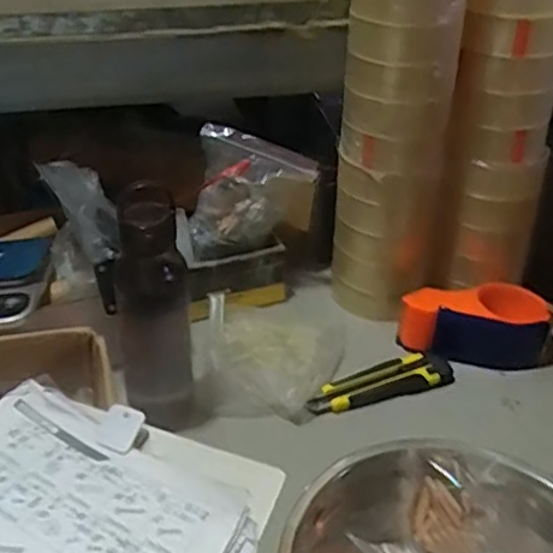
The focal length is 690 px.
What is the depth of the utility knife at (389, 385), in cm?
70.7
